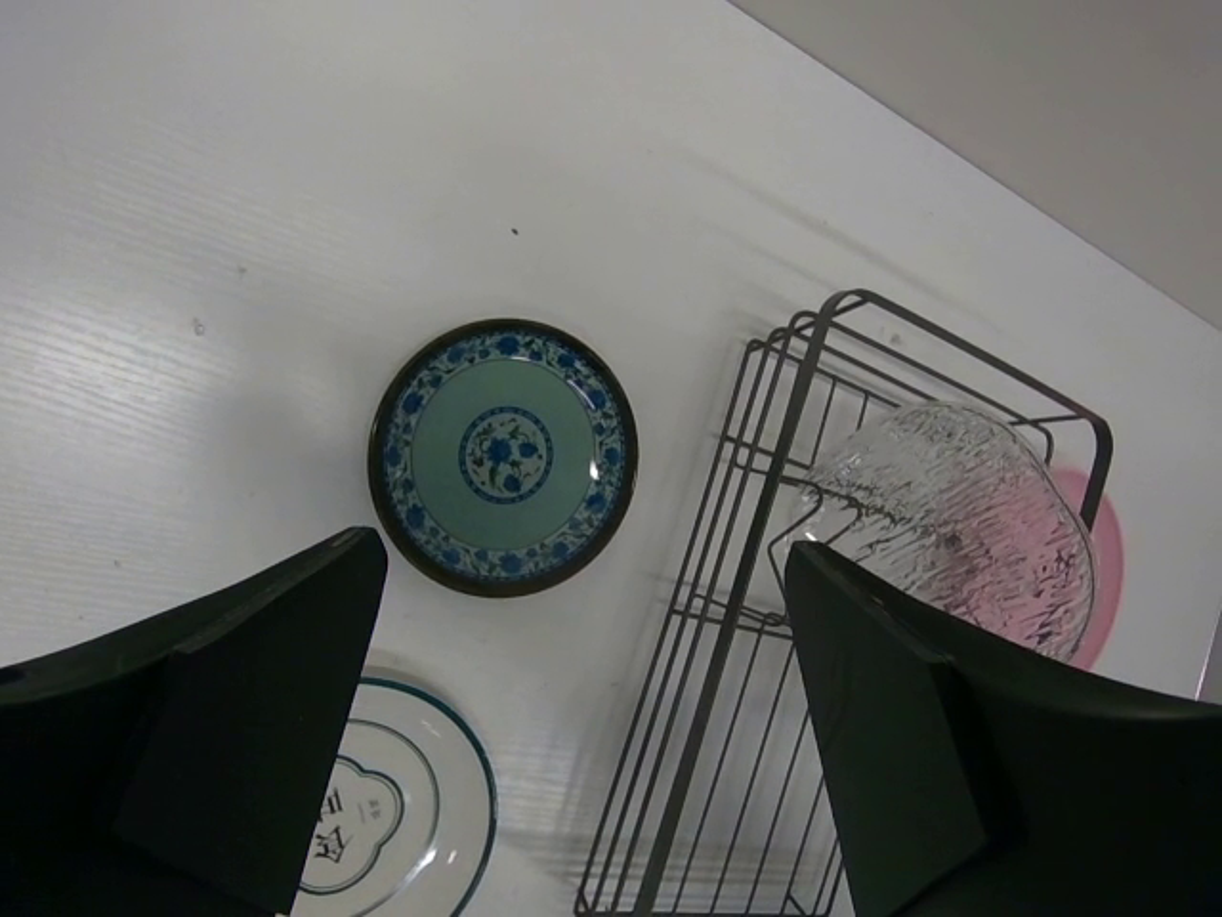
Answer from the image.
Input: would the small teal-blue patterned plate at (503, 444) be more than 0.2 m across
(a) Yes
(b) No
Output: b
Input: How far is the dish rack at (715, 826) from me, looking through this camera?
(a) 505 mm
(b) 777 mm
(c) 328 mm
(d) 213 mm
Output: a
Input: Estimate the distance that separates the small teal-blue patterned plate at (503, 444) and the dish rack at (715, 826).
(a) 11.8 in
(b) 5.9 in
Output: a
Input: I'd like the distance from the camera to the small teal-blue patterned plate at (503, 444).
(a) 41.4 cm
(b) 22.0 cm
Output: a
